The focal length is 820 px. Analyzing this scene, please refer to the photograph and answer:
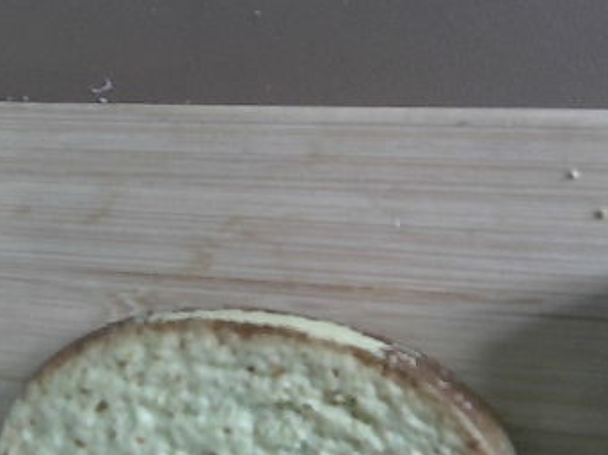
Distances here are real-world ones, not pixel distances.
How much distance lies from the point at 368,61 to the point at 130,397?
9.2 centimetres

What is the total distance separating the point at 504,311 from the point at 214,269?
61 millimetres

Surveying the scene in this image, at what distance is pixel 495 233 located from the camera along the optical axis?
16.5cm

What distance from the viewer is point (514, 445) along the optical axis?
0.534 ft

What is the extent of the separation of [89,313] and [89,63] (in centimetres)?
6.5

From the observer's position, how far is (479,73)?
18.5cm

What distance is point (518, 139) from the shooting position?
6.52 inches

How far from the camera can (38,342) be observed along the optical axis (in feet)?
0.609

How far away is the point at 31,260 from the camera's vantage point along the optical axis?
7.36 inches

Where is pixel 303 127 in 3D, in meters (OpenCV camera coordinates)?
(0.000, -0.021, 0.175)

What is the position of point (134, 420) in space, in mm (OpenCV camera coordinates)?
(-33, 37, 160)

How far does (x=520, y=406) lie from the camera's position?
0.534 feet

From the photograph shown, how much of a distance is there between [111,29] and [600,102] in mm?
118

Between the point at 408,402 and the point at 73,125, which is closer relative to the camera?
the point at 408,402

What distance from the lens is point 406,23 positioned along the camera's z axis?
189 millimetres

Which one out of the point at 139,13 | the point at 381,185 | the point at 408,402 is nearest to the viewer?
the point at 408,402

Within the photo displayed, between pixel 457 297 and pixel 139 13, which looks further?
pixel 139 13

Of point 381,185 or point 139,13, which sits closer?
point 381,185

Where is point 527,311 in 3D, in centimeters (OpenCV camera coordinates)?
(4.4, 1.7, 16.3)

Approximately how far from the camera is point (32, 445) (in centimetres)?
16.4

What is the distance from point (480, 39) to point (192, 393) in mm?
100

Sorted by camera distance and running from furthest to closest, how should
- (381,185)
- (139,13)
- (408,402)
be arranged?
(139,13) > (381,185) > (408,402)
